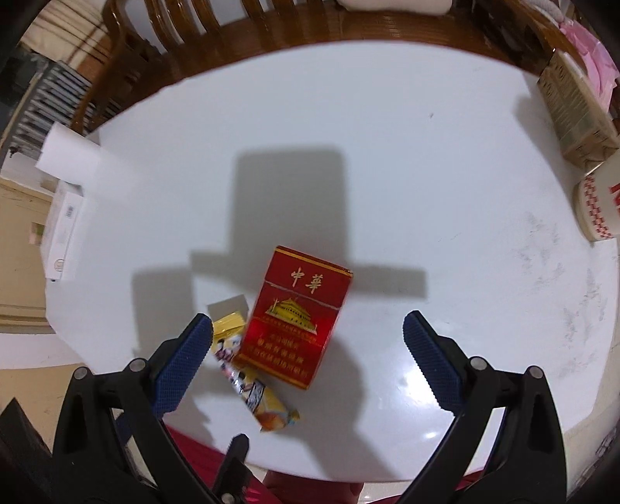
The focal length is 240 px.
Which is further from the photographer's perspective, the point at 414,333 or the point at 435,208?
the point at 435,208

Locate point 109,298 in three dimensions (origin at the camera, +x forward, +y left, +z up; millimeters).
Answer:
(231, 272, -66)

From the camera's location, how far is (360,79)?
19.6 centimetres

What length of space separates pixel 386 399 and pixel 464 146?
0.725ft

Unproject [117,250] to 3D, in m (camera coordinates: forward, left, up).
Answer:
(0.236, 0.252, -0.002)

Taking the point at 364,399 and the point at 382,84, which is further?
the point at 382,84

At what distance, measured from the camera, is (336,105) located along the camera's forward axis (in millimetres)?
196

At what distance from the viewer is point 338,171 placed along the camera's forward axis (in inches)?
7.31

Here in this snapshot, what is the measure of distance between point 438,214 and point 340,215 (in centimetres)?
7.7

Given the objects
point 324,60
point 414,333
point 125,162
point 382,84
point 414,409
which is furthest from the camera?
point 125,162

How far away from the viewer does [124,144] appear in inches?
10.70

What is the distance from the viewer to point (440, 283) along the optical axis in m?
0.156

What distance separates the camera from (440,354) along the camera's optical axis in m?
0.074

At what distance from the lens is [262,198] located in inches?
7.75

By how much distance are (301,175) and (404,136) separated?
9.6 cm

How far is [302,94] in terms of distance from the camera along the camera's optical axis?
0.207 m

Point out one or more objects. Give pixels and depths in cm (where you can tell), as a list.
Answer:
- wooden bench [227,44]
- yellow snack wrapper [247,371]: 15.1 cm
- white table [349,154]: 18.6 cm
- red cigarette pack [301,318]: 15.4 cm
- cardboard box [574,113]
- red-and-white cup [598,201]

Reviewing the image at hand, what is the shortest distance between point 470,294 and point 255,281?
0.170m
